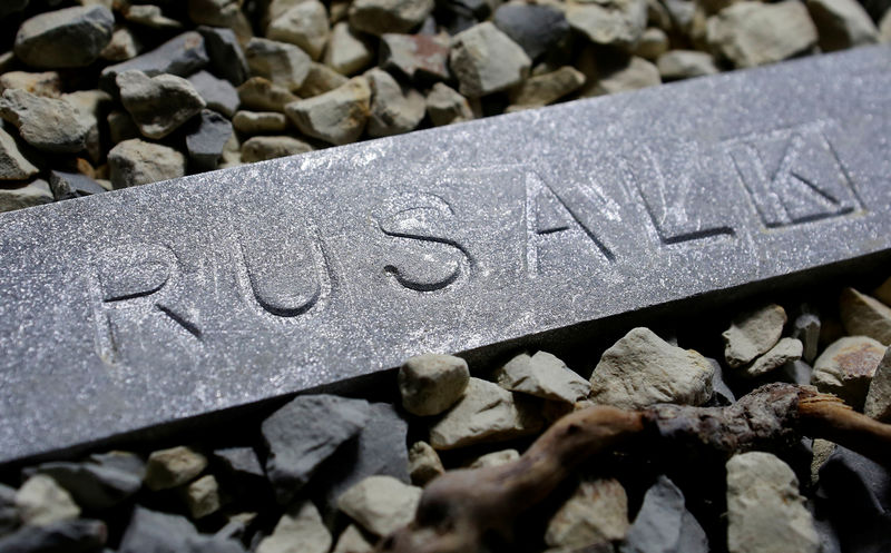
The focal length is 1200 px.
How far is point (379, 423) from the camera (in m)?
0.208
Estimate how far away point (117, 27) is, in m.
0.258
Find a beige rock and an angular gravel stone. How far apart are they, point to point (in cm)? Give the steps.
Beige rock: pixel (650, 373), depth ~ 21.6 cm
Angular gravel stone: pixel (483, 417), depth ~ 20.9 cm
Offset in the image plane ~ 3.1 cm
Depth offset = 21.6 - 20.9 = 0.7 cm
Straight-line distance = sqrt(offset in the image plane**2 + depth offset**2) = sqrt(3.1**2 + 0.7**2) = 3.2 cm
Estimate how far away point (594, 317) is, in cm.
22.0
